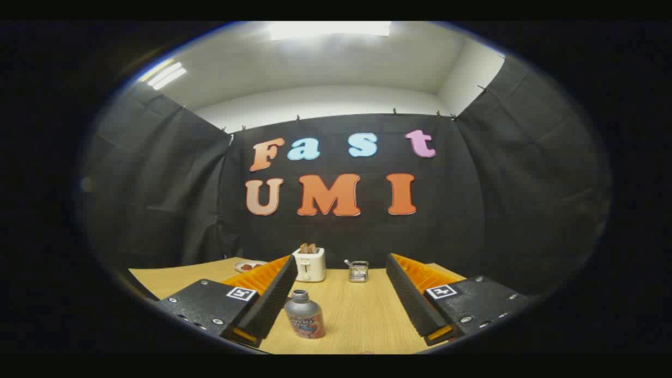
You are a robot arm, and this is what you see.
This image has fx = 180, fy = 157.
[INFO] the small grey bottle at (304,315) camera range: 23 cm.
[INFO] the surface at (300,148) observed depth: 101 cm.
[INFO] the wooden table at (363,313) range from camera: 38 cm.
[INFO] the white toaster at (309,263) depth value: 62 cm.
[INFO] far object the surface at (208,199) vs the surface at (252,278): The surface at (208,199).
